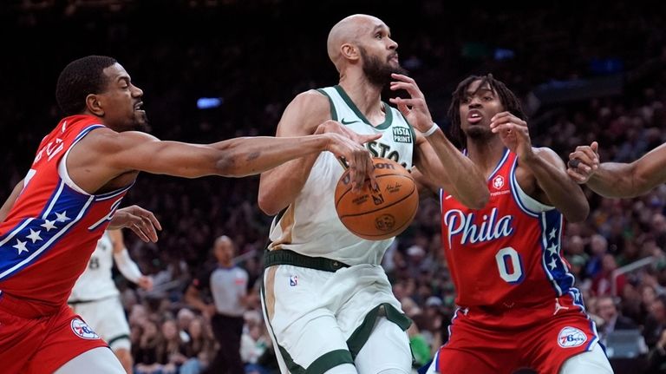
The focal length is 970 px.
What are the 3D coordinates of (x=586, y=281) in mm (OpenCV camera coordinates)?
(3192, 1190, 12156)

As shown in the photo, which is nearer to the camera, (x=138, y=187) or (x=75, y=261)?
(x=75, y=261)

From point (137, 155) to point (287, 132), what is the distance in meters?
0.86

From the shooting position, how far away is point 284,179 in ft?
15.5

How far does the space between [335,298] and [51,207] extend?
4.68 ft

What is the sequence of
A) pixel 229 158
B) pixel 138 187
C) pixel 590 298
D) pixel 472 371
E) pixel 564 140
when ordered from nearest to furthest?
1. pixel 229 158
2. pixel 472 371
3. pixel 590 298
4. pixel 564 140
5. pixel 138 187

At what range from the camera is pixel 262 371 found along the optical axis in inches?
436

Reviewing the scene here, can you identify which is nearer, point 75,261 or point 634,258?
point 75,261

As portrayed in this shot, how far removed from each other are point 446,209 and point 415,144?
0.48 metres

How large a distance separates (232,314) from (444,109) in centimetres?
1139

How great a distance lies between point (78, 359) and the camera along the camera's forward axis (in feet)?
14.8

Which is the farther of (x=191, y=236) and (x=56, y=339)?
(x=191, y=236)

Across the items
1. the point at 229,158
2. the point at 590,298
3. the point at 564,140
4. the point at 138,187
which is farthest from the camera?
the point at 138,187

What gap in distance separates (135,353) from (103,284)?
2997mm

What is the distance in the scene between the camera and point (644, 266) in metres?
12.2

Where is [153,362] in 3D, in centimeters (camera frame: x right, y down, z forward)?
(-228, 222, 1224)

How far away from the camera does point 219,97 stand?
83.4ft

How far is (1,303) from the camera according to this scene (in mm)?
4512

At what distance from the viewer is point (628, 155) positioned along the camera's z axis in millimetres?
15742

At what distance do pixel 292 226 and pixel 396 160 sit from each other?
0.66m

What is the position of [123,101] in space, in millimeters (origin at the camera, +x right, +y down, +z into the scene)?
(-1031, -423, 4754)

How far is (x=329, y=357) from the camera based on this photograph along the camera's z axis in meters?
4.48

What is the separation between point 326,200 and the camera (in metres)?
4.89
